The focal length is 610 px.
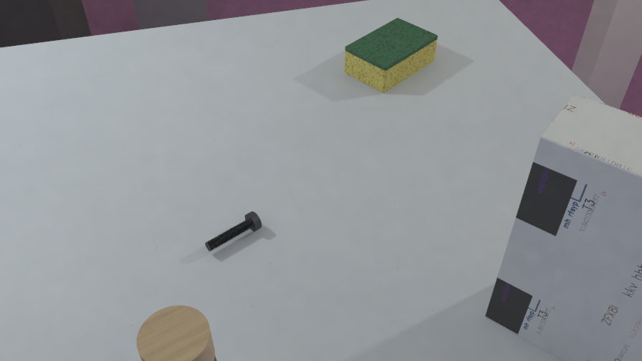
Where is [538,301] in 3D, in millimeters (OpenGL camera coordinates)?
(170, -95, -480)

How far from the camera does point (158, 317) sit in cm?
26.0

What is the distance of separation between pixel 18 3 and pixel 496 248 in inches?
51.89

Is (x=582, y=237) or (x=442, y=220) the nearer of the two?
(x=582, y=237)

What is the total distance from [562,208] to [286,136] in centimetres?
36.9

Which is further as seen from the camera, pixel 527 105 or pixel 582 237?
pixel 527 105

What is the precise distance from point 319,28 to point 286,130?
0.24m

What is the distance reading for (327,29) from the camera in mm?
897

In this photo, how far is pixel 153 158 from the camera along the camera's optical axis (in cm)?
68.7

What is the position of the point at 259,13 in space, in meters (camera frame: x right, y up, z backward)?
(-0.250, 0.682, -2.496)

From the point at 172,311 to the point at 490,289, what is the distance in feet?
1.20

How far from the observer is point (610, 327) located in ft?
1.47

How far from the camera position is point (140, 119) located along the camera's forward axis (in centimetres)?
73.9

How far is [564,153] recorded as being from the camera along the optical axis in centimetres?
39.0

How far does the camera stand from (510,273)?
0.48 metres

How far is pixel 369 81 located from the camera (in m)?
0.78

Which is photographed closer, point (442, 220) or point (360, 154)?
point (442, 220)
